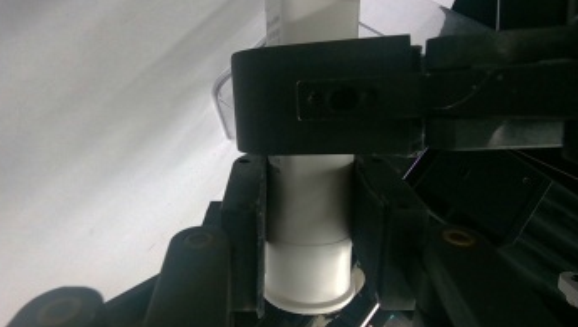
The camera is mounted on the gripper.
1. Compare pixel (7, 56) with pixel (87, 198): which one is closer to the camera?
pixel (7, 56)
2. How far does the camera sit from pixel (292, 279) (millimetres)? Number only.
99
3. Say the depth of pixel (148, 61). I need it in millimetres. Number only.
142
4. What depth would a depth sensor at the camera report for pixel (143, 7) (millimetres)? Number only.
127
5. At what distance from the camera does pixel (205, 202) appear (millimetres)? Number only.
251
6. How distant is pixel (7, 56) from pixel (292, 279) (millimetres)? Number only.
103
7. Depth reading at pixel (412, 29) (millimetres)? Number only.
199
